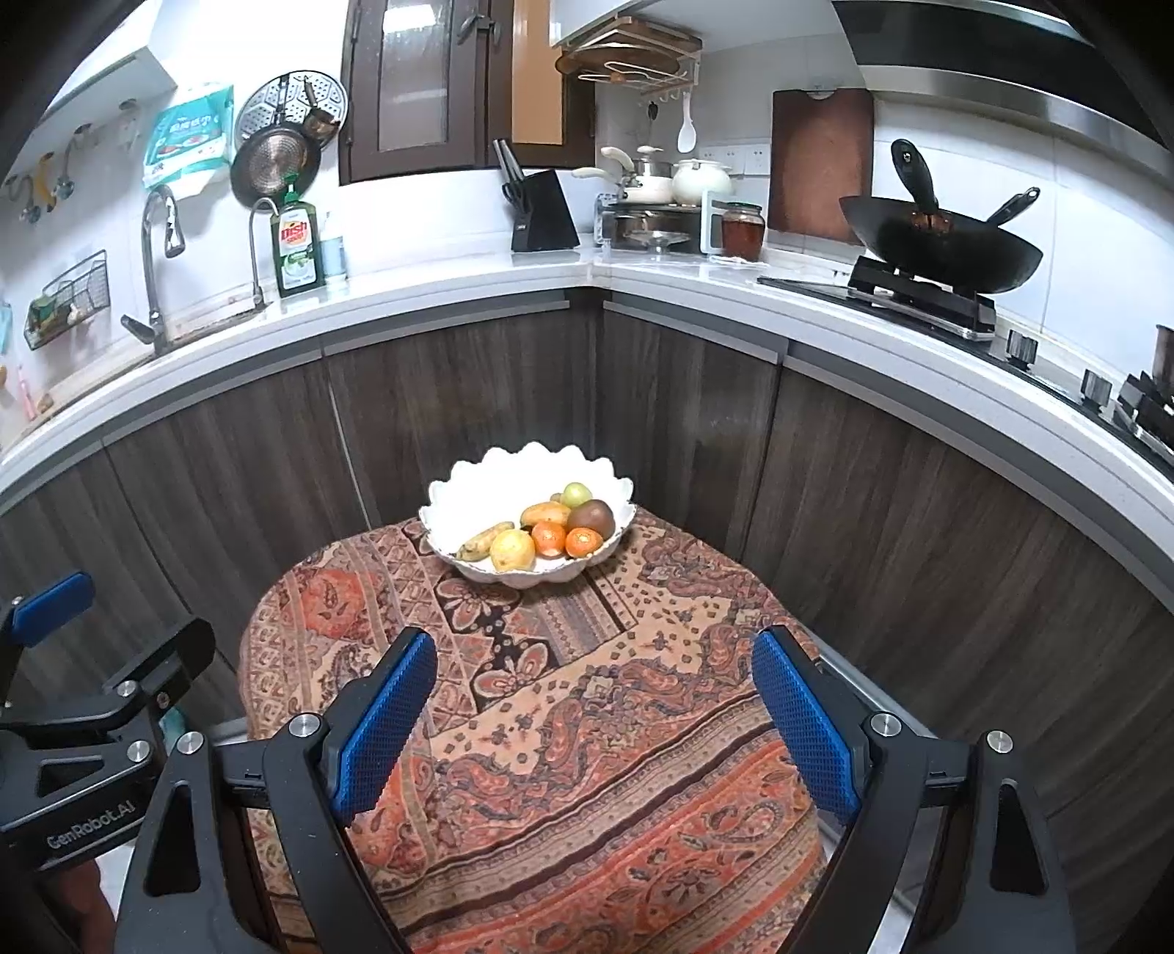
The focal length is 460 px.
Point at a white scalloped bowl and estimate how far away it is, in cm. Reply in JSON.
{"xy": [491, 492], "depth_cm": 66.7}
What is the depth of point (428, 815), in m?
0.307
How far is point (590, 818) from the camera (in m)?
0.317
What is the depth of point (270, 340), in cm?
45.8
